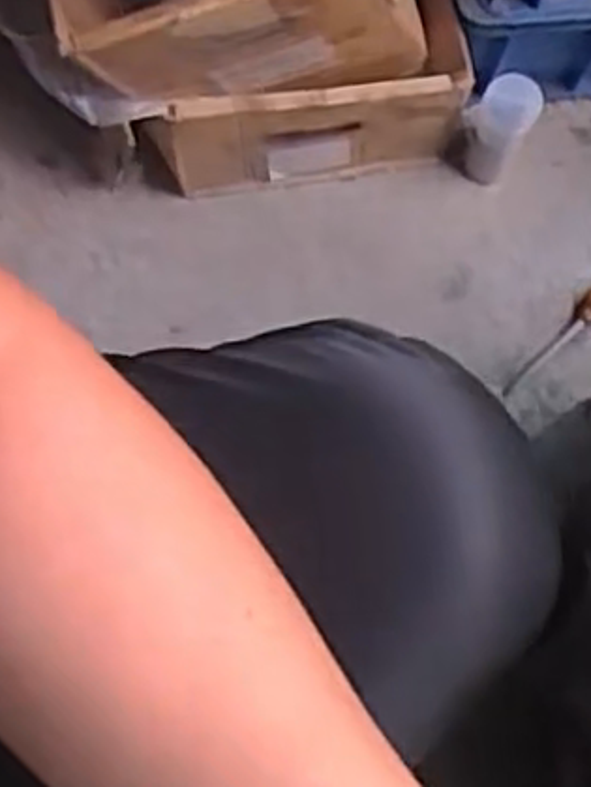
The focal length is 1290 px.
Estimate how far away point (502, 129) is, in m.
0.884
